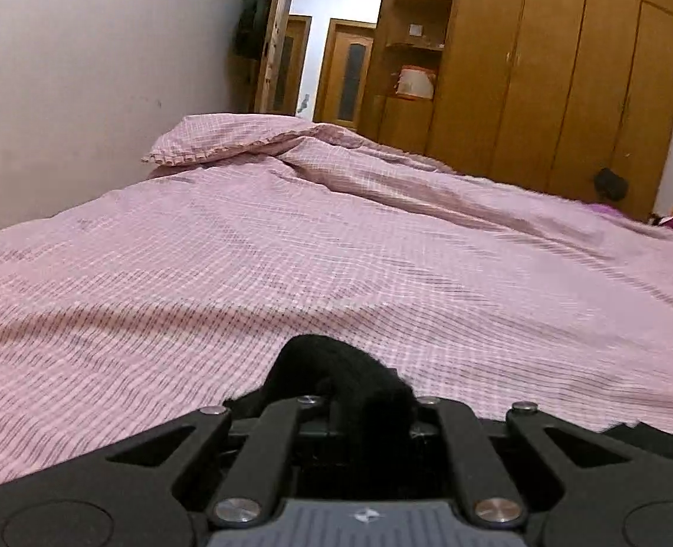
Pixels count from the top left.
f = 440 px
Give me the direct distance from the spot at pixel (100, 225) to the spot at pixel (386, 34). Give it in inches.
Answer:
116.3 inches or so.
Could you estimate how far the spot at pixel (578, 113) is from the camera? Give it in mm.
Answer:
About 2326 millimetres.
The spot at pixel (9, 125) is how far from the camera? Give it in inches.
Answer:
That's 54.2 inches.
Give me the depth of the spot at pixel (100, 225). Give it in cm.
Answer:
Approximately 59.4 centimetres.
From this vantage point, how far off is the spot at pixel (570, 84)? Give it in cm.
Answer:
Approximately 227.9 centimetres.
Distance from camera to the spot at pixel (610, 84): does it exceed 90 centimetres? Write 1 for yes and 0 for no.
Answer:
1
